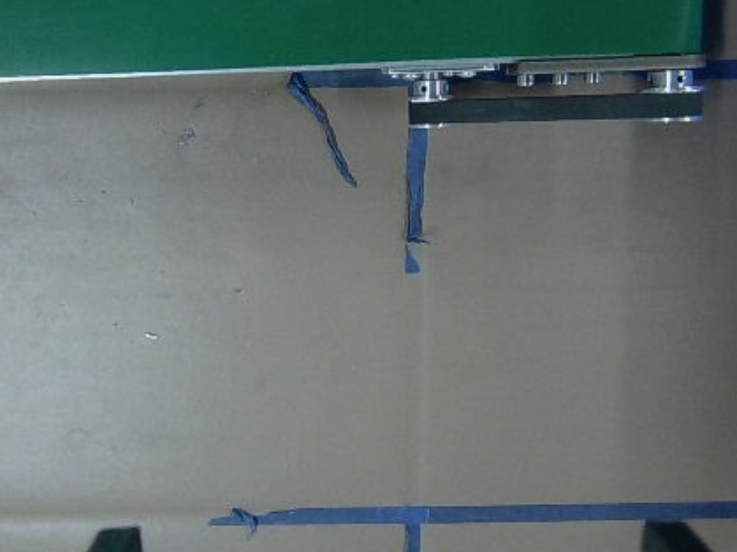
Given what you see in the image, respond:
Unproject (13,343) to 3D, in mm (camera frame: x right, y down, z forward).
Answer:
(-191, 37, 433)

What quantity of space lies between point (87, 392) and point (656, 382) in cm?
31.0

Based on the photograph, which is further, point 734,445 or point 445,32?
point 734,445

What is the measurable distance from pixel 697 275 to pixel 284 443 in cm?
23.9

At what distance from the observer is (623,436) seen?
460mm

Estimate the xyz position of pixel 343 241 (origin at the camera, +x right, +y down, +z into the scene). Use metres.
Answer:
(-0.013, -0.018, 0.429)

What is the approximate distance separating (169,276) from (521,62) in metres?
0.211

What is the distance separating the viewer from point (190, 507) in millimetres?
458

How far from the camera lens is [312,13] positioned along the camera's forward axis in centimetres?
33.5

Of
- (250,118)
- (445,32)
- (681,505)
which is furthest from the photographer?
(681,505)

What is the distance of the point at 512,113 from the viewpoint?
363 millimetres

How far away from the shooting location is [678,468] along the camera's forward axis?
46.6 centimetres

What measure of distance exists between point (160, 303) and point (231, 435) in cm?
8.3

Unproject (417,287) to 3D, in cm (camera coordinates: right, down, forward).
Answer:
(2.6, 0.6, 43.7)

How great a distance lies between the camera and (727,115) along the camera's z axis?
42.4 cm

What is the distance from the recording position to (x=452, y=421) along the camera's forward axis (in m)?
0.454

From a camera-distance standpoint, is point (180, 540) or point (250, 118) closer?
point (250, 118)

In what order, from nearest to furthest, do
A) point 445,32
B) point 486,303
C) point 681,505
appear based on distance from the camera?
point 445,32 → point 486,303 → point 681,505

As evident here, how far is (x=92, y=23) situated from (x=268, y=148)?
0.113 m

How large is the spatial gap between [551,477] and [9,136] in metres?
0.343

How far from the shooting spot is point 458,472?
0.461 metres

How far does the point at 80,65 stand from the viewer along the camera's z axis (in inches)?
13.17
